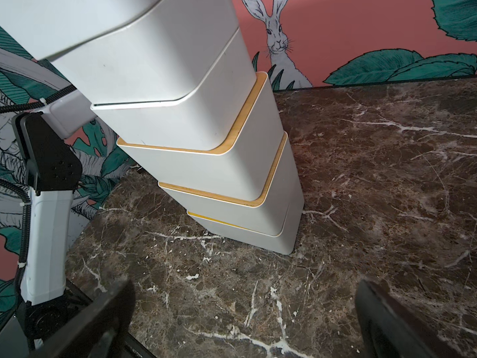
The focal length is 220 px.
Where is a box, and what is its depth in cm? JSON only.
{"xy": [191, 122], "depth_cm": 20.4}
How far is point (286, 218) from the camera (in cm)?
36.5
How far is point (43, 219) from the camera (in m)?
0.370
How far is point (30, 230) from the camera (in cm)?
37.0
